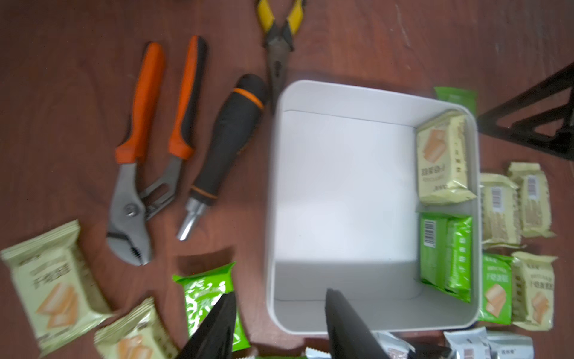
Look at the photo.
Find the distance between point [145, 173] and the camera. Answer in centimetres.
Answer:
roughly 19.3 centimetres
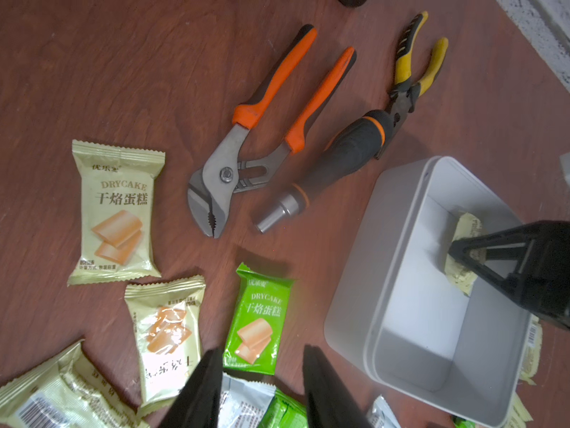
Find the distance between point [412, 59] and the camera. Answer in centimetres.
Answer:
roughly 28.8 centimetres
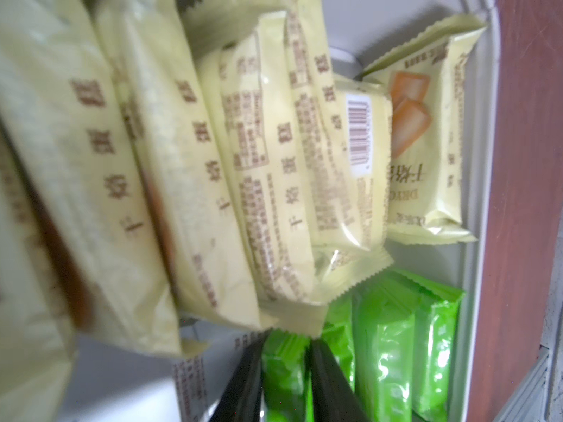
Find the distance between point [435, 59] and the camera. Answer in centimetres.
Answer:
roughly 8.7 centimetres
